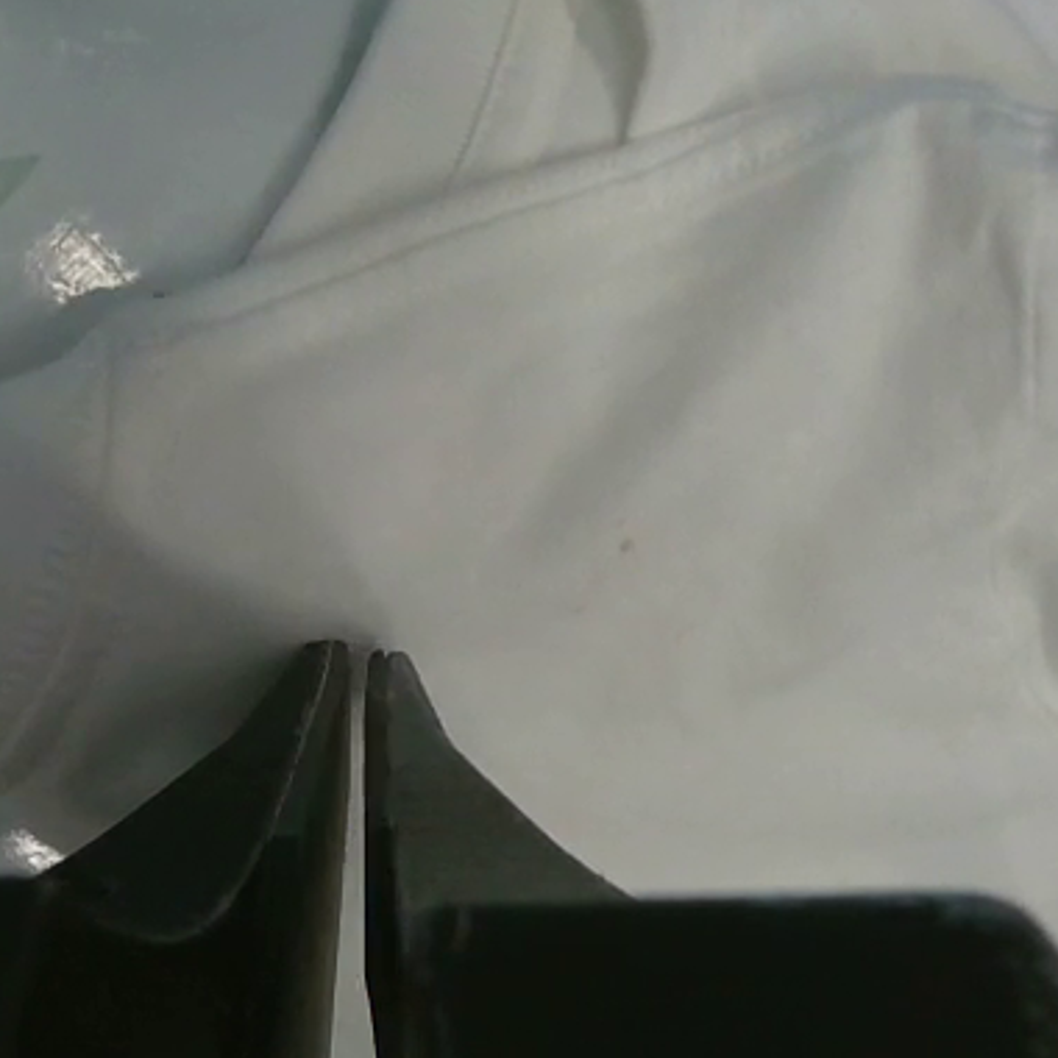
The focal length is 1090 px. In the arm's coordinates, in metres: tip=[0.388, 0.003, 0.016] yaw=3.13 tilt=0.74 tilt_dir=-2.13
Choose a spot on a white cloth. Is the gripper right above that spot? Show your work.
White cloth: at (778, 407)
Going straight down, the gripper lands at: (344, 662)
Offset right in the image ≈ 0.069 m
Offset up in the image ≈ 0.033 m
Image right, in the arm's axes = (cos(yaw), sin(yaw)) = (cos(3.13), sin(3.13)) = (-1.000, 0.012)
Image up, in the arm's axes = (-sin(yaw), cos(yaw)) = (-0.012, -1.000)
Move = offset right * image right + offset up * image up = 0.069 * (-1.000, 0.012) + 0.033 * (-0.012, -1.000) = (-0.069, -0.032) m
Goal = tip + move = (0.388, 0.003) + (-0.069, -0.032) = (0.319, -0.029) m
Length of the move = sqrt((-0.069)^2 + (-0.032)^2) = 0.076 m
Lined up (within 0.02 m)? 0.076 >= 0.02, so no
